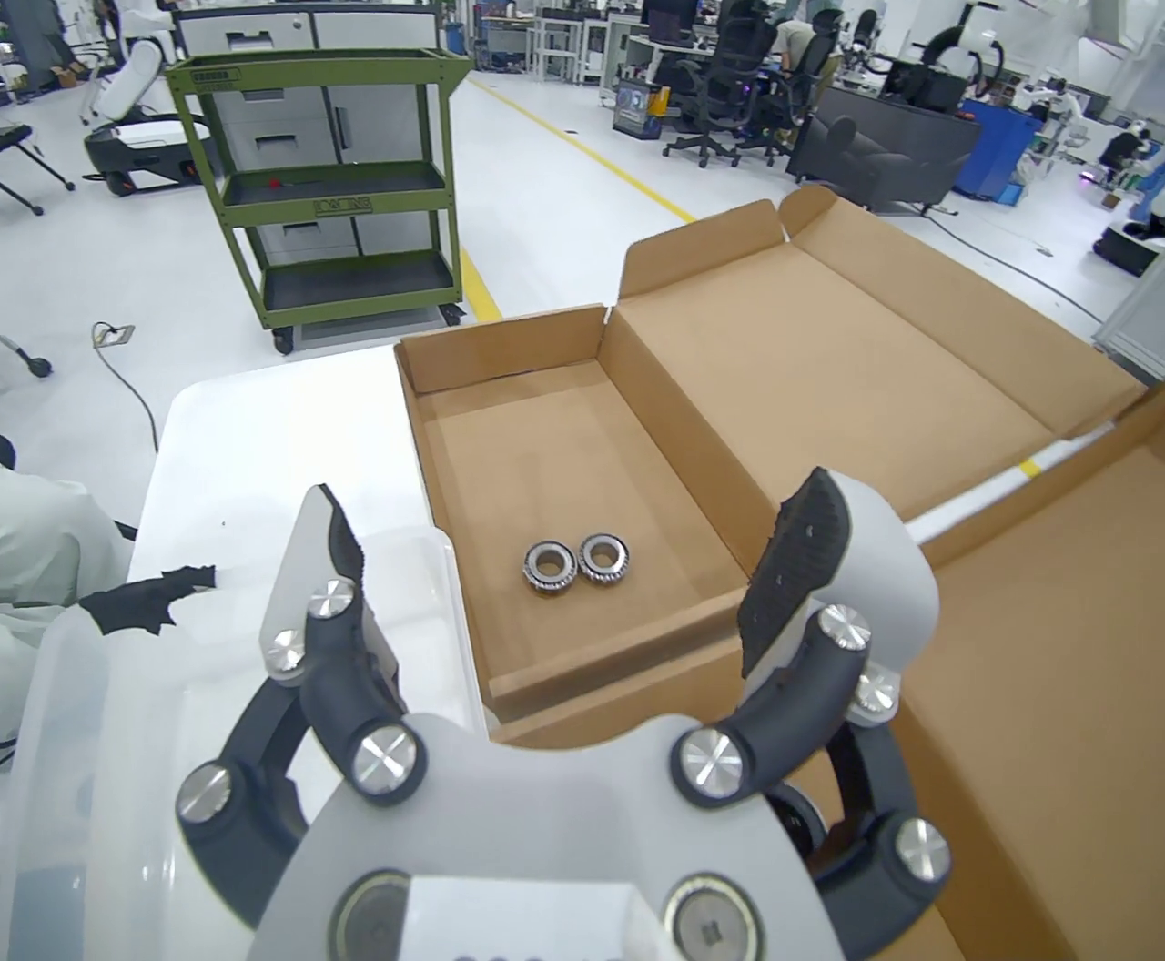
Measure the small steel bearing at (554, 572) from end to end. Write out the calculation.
Physical size ≈ 3.8 cm
Edge pixels: (533, 545), (566, 588)
Size in the image = √((566 - 533)² + (588 - 545)²) = 54 px
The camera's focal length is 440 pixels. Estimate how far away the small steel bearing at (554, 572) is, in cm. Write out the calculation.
Depth = focal length · physical size / size in the image = 440 · 3.8 / 54 = 31.0 cm
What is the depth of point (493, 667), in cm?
27.3
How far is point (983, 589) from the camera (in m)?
0.204
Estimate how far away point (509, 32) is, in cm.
411.9
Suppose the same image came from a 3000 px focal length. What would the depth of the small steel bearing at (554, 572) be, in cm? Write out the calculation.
Depth = focal length · physical size / size in the image = 3000 · 3.8 / 54 = 211.1 cm
